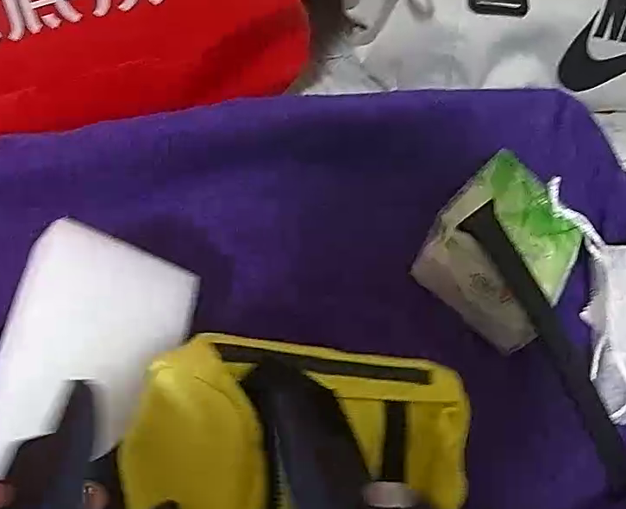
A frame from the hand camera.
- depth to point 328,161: 22.9 centimeters.
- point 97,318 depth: 14.2 centimeters.
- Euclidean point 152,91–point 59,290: 10.7 centimeters.
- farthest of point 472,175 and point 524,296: Point 472,175.
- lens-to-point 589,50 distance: 24.9 centimeters.
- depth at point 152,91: 20.9 centimeters.
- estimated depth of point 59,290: 13.8 centimeters.
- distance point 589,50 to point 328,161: 16.7 centimeters.
